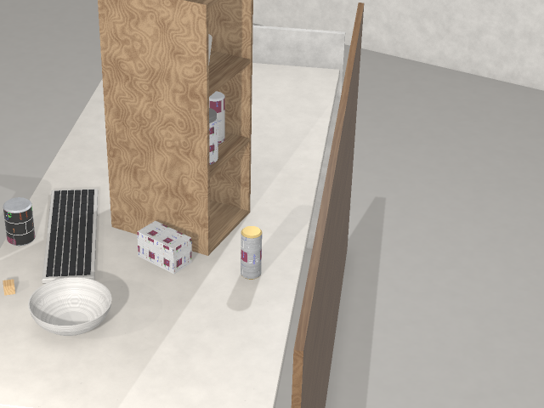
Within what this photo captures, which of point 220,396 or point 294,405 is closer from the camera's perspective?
point 294,405

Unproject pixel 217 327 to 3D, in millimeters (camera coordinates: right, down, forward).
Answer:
(-132, 297, 2743)

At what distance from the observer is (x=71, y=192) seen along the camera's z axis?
322.2cm

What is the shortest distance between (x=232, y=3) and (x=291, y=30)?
1.082 metres

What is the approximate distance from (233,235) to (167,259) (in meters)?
0.239

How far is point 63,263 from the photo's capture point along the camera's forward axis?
2927 millimetres

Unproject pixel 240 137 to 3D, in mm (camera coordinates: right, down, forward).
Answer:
(-83, -178, 3054)

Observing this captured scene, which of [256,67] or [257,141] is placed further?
[256,67]

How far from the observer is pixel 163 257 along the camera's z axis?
2.922 metres

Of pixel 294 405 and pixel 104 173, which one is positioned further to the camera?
pixel 104 173

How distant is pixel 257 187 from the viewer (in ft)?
10.829

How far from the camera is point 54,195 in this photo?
320.4 cm

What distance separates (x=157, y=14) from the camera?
2.703 meters

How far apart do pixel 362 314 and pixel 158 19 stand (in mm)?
1686

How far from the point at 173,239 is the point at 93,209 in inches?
13.53

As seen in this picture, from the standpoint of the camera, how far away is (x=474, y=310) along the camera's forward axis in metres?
4.088

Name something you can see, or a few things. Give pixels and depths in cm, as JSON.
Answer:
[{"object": "box", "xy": [164, 246], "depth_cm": 290.2}, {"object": "keyboard", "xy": [71, 235], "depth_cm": 303.8}]

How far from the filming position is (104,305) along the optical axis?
2755mm
